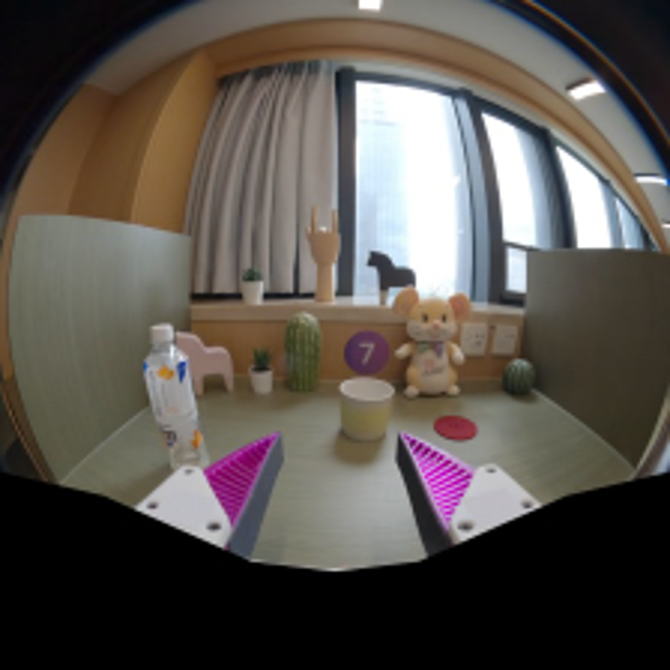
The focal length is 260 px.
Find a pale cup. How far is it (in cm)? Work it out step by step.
Position in the image: (366, 411)
Endpoints: (342, 409), (390, 409)
Size in pixels = 390 - 342 = 48 px
Actual size: about 7.8 cm
Distance from the camera = focal length * actual size / size in pixels = 260 * 7.8 / 48 = 42.2 cm
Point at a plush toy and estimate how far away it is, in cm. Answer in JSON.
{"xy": [435, 345], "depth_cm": 57.9}
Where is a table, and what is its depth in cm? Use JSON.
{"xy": [330, 515], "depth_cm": 25.8}
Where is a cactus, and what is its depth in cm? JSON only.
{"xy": [303, 354], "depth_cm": 58.7}
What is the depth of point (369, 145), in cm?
111.2
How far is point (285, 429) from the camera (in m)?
0.455
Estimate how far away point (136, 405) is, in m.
0.422
